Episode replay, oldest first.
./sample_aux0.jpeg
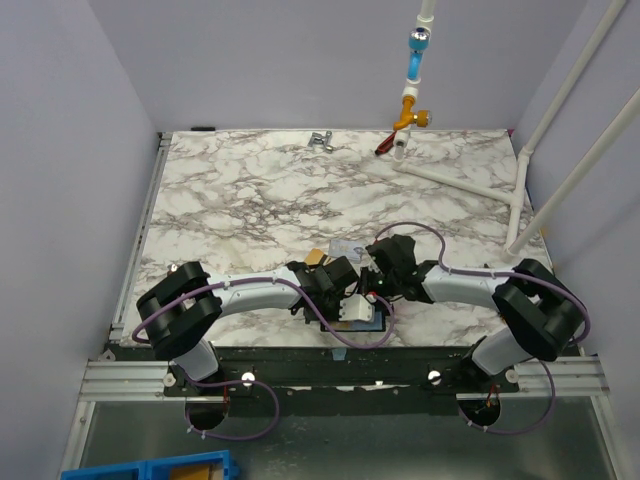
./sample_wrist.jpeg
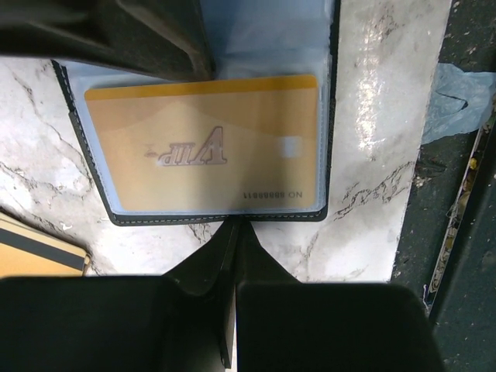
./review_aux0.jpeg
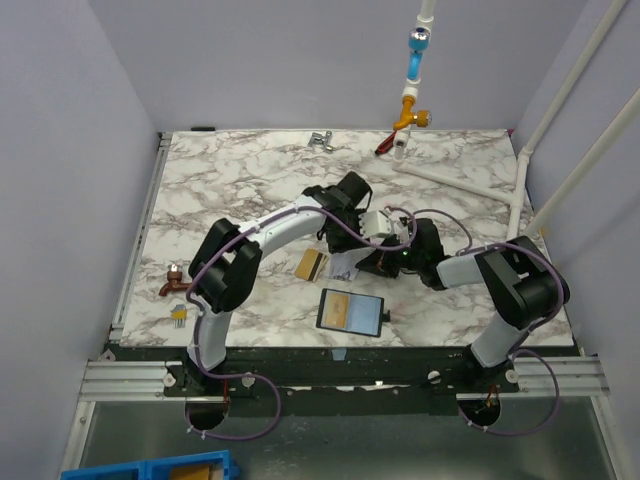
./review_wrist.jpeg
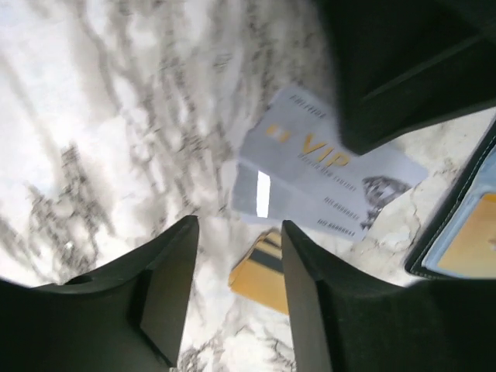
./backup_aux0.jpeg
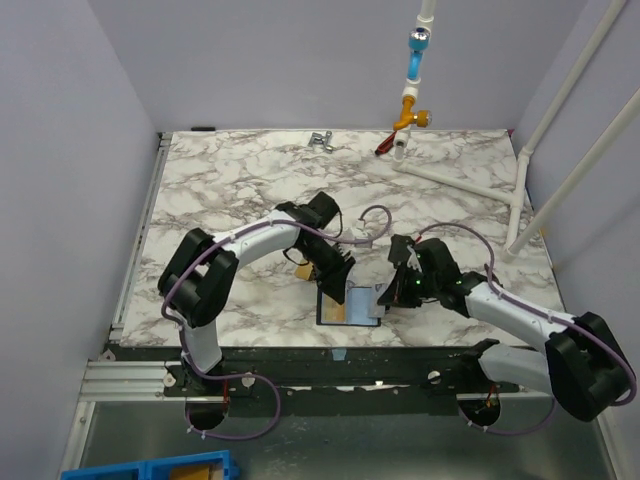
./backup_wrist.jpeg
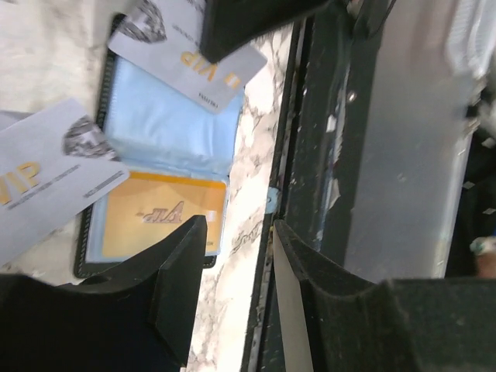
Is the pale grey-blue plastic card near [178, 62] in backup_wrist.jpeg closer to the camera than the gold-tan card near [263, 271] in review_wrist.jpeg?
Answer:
Yes.
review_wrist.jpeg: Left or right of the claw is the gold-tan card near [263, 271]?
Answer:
Right.
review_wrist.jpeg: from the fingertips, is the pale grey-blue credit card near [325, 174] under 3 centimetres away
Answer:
No.
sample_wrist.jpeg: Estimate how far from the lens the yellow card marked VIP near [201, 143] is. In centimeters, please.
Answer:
11.8 centimetres.
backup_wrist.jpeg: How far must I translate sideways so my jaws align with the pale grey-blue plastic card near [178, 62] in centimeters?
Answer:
3.8 centimetres left.
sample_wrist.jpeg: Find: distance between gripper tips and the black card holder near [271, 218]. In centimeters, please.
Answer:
2.0 centimetres.
